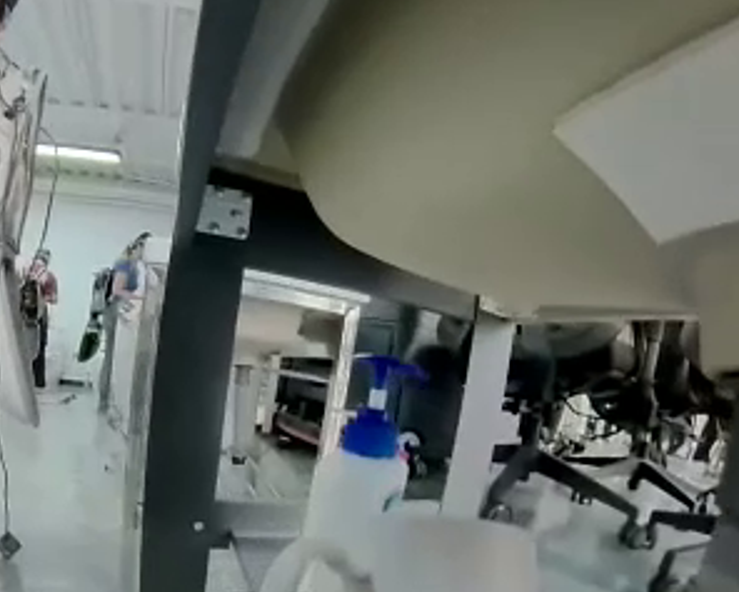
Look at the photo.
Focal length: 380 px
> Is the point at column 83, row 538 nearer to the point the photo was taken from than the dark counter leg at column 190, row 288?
No.
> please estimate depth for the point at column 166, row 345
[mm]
279 mm.
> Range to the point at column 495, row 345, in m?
0.456 m.
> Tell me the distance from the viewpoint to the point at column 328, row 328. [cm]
87.0 cm.
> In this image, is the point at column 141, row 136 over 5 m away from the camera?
No.
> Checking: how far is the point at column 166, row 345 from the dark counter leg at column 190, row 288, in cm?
5.3 cm.
